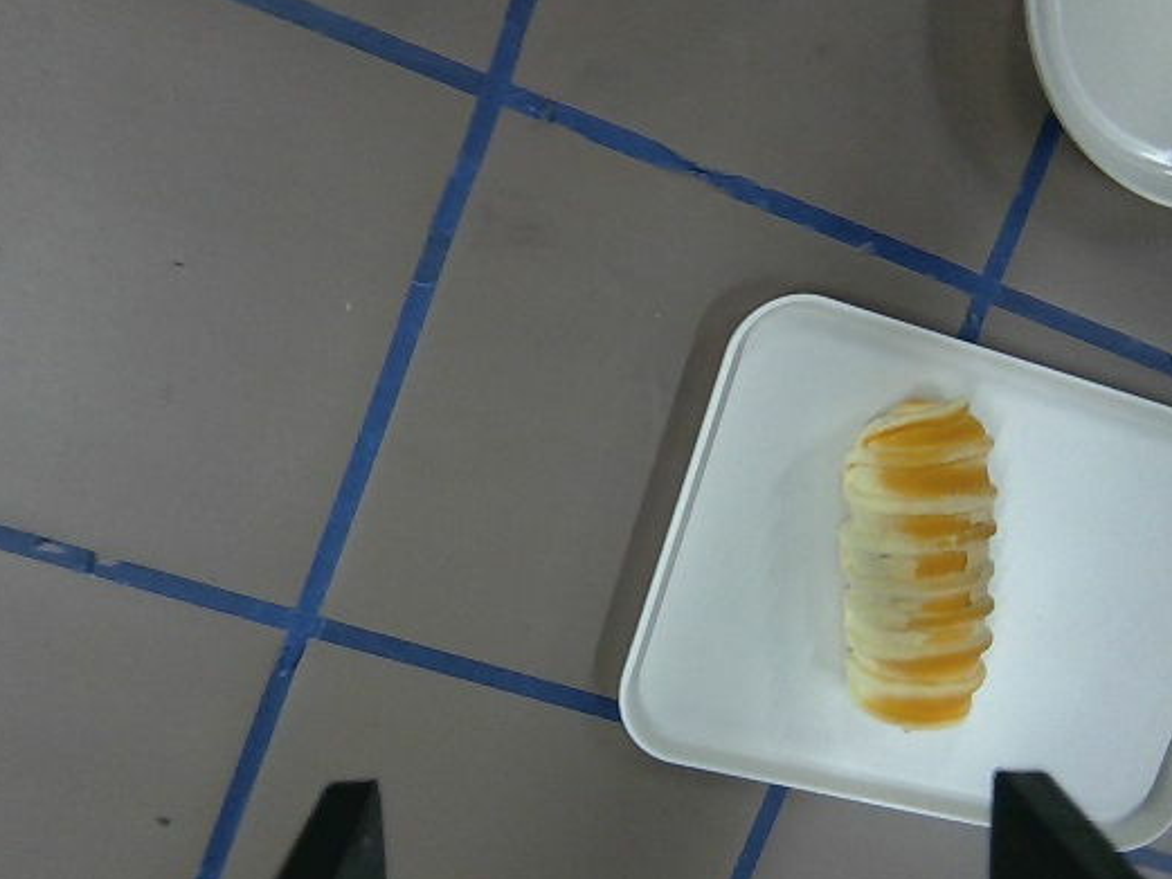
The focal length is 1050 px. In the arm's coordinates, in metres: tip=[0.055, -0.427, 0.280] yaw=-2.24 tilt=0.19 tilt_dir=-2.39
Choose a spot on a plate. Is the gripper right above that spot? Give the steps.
Plate: pixel (1146, 513)
Going straight down, the gripper lands at: (505, 468)
Gap right in the picture ≈ 0.308 m
Gap up in the picture ≈ -0.038 m
Picture right, in the arm's axes = (cos(yaw), sin(yaw)) = (cos(-2.24), sin(-2.24)) = (-0.620, -0.784)
Picture up, in the arm's axes = (-sin(yaw), cos(yaw)) = (0.784, -0.620)
Move = gap right × picture right + gap up × picture up = 0.308 × (-0.620, -0.784) + (-0.038) × (0.784, -0.620) = (-0.221, -0.218) m
Goal = tip + move = (0.055, -0.427) + (-0.221, -0.218) = (-0.166, -0.645) m
Length of the move = √((-0.221)² + (-0.218)²) = 0.310 m
Lined up (within 0.02 m)? 0.310 ≥ 0.02, so no
